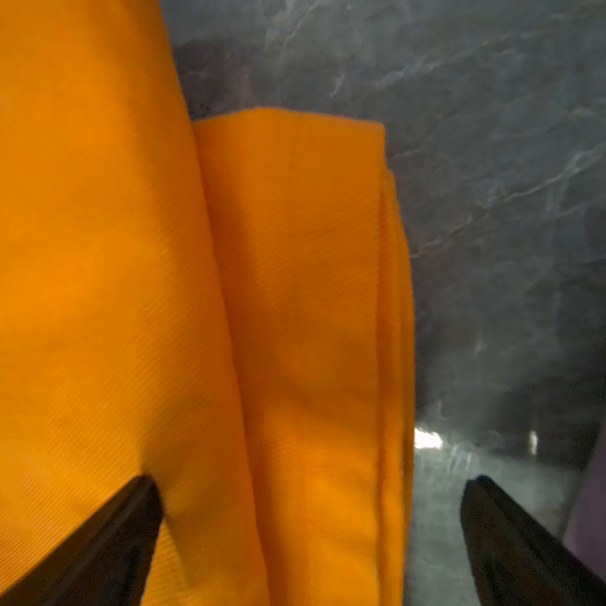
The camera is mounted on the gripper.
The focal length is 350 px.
remaining stroke from the jaw tips to the orange cloth at 18,265: 0.026 m
the orange cloth at 18,265 lateral side relative to the gripper: Left
